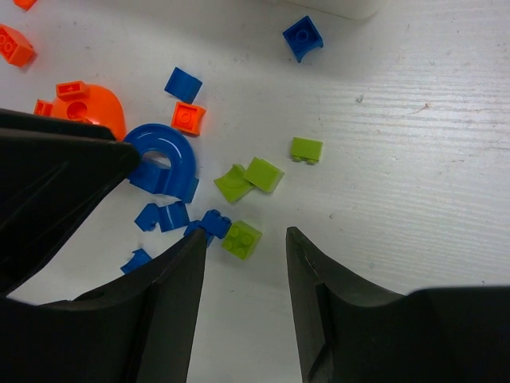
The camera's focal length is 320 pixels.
If the photo were rotated 90 degrees counterclockwise, would the lime green brick at pixel x=305, y=149 appear below or above the blue brick at pixel x=183, y=85?
above
If this photo were rotated a quarter turn counterclockwise, would the lime green brick at pixel x=305, y=149 end up above or below the blue brick at pixel x=183, y=85?
above
